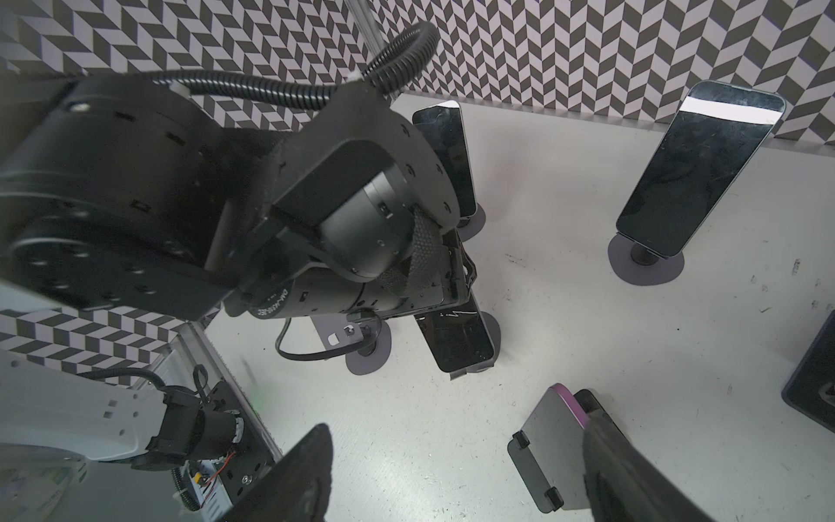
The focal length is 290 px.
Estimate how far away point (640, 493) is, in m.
0.061
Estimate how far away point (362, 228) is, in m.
0.124
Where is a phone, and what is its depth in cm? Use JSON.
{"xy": [726, 118], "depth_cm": 25.5}
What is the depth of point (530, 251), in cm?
43.9
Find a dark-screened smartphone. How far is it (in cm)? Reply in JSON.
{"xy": [453, 329], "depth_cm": 33.2}
